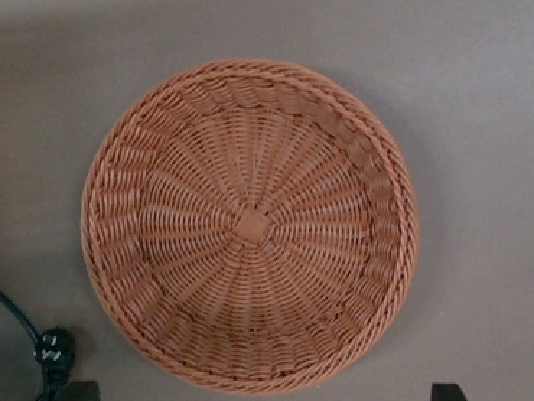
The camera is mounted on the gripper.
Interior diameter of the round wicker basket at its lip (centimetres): 27
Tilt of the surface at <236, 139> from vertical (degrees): 89
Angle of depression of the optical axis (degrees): 80
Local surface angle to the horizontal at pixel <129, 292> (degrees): 54
